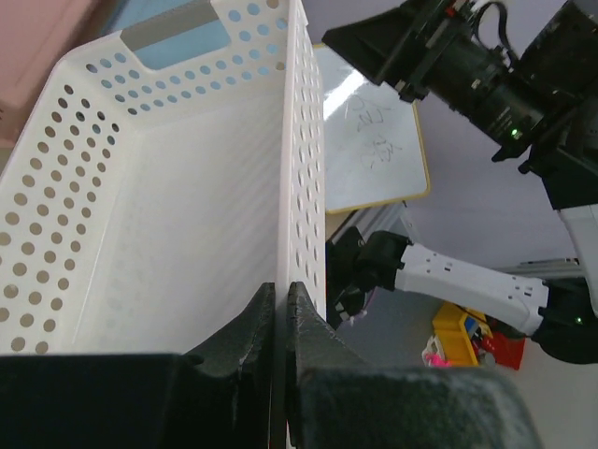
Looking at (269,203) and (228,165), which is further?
(228,165)

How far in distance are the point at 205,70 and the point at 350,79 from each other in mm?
440

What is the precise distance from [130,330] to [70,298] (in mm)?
50

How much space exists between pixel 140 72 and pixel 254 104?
0.09 meters

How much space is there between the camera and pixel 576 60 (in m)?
0.27

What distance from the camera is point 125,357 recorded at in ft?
0.11

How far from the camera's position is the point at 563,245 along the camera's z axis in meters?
0.72

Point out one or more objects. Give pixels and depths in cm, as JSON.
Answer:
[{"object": "white basket", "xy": [167, 206], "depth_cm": 26.3}]

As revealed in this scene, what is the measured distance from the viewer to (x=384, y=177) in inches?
26.17

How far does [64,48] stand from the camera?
0.34m

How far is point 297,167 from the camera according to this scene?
0.16 metres

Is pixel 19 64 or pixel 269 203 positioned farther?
pixel 19 64

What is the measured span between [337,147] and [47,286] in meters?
0.51

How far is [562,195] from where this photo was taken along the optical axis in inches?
13.02

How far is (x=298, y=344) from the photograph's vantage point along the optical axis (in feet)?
0.27

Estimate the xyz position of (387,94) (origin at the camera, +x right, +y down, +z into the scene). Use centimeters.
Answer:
(15.4, -24.4, 66.7)

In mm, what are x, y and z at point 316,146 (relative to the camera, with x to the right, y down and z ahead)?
(7, -46, 208)

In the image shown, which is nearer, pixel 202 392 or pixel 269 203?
pixel 202 392
